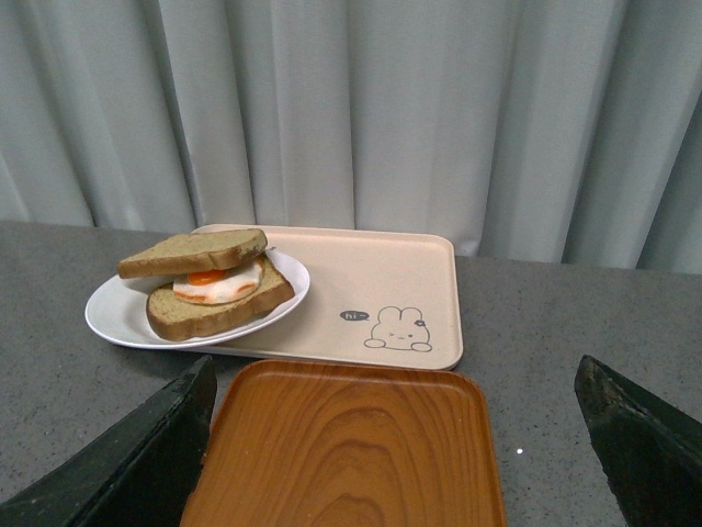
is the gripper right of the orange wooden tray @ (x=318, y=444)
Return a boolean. true
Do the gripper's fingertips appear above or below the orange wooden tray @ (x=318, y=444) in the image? above
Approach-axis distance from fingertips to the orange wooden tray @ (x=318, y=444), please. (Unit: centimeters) around 15.1 cm
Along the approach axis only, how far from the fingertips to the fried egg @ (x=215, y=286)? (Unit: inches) around 11.0 in
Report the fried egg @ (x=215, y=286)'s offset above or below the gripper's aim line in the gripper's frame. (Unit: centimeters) down 15.5 cm
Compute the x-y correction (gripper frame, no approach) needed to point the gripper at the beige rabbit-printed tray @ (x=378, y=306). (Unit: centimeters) right 2.1 cm, then down 21.5 cm
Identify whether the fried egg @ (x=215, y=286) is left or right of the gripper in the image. left
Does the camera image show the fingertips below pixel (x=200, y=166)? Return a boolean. true
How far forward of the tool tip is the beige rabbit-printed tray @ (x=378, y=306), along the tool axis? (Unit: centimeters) around 33.0 cm
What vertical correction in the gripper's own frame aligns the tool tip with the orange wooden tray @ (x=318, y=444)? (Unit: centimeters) down 22.1 cm
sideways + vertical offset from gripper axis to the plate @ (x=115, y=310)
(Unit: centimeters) left 25.3 cm, then down 19.2 cm
